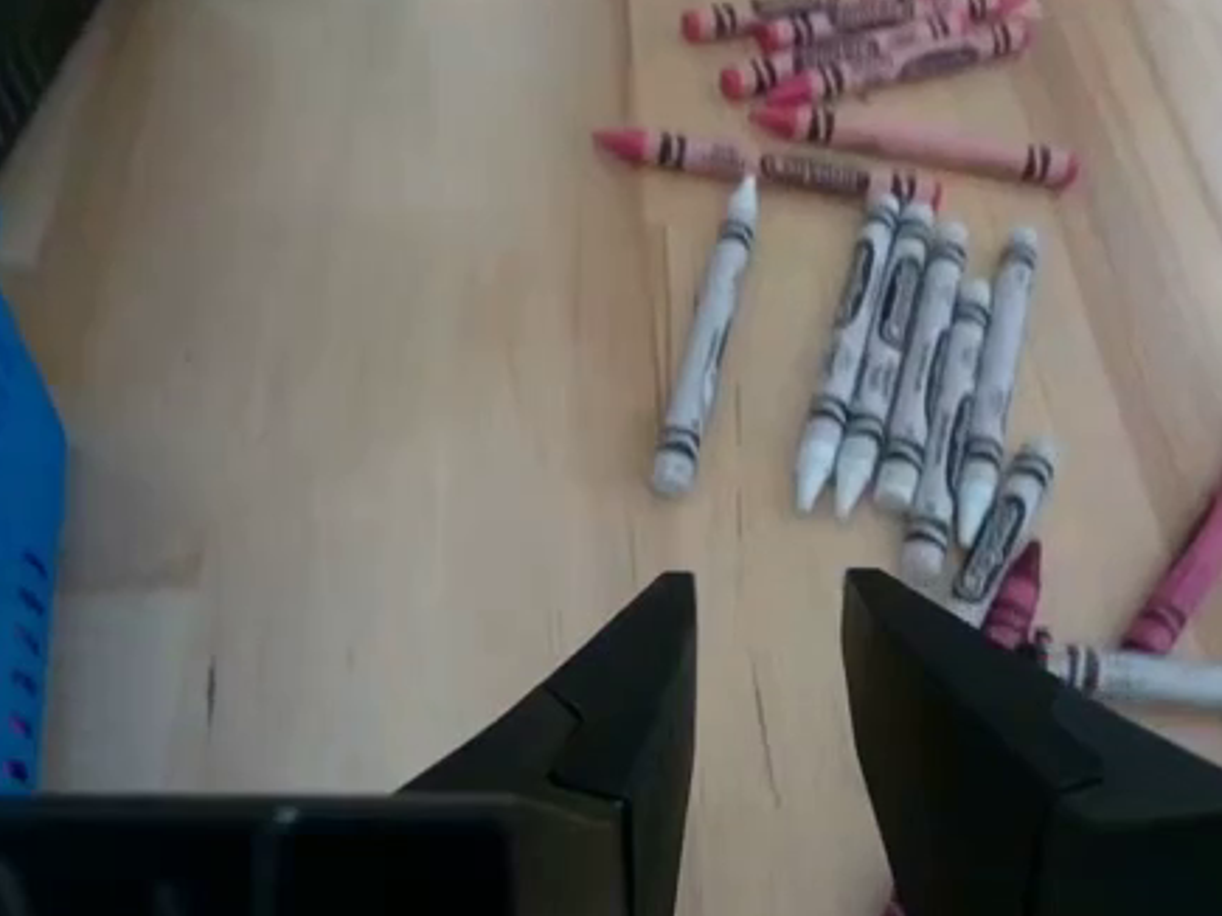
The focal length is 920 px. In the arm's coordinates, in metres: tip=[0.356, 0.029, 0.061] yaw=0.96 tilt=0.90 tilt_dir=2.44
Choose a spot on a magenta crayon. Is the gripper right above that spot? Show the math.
Magenta crayon: at (883, 136)
Spot straight below the gripper: (705, 741)
Error right in the picture ≈ 0.049 m
Error up in the picture ≈ 0.162 m
Picture right, in the arm's axes = (cos(yaw), sin(yaw)) = (cos(0.96), sin(0.96)) = (0.574, 0.819)
Picture up, in the arm's axes = (-sin(yaw), cos(yaw)) = (-0.819, 0.574)
Move = error right × picture right + error up × picture up = 0.049 × (0.574, 0.819) + 0.162 × (-0.819, 0.574) = (-0.105, 0.133) m
Goal = tip + move = (0.356, 0.029) + (-0.105, 0.133) = (0.251, 0.162) m
Length of the move = √((-0.105)² + 0.133²) = 0.169 m
Lined up (within 0.02 m)? 0.169 ≥ 0.02, so no
